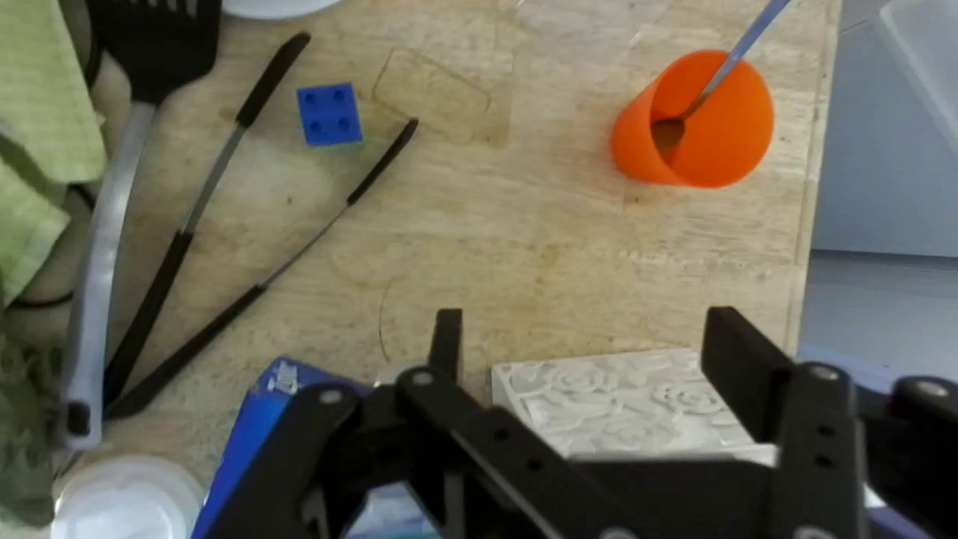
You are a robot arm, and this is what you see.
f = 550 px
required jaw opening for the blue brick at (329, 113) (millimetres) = 32
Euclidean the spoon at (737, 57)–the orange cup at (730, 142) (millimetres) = 56
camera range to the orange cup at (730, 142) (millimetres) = 336
